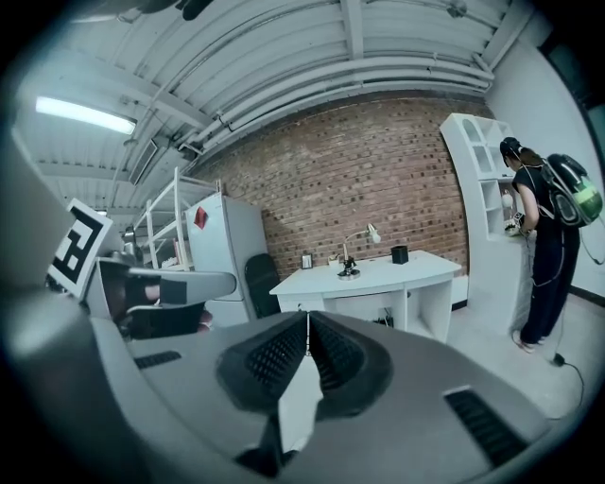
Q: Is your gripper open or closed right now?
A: Your question is about my gripper, and its fingertips look closed together.
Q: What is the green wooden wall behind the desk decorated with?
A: The wall is reddish-brown brick, not green wood.
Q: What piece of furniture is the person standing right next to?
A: A tall white shelving unit.
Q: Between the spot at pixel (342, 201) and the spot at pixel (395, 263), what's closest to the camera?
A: spot at pixel (395, 263)
